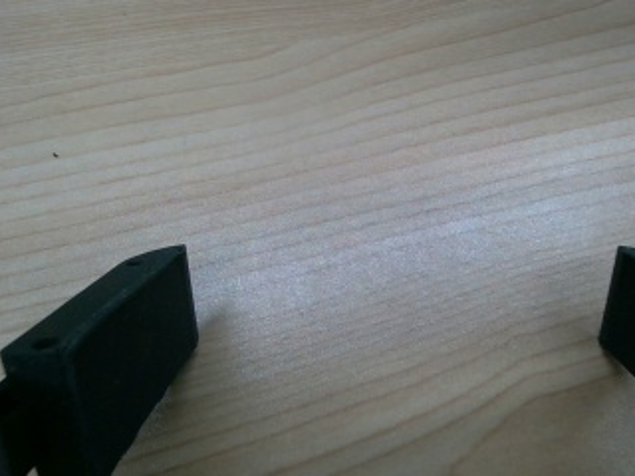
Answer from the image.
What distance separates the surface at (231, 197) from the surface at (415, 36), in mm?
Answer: 107
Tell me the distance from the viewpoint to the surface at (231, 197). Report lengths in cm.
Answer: 15.0
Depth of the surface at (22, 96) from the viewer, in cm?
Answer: 16.3
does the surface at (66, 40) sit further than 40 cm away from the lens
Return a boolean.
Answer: false
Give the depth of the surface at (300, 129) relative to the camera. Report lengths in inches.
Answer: 6.3
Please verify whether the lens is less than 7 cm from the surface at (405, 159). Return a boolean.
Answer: false
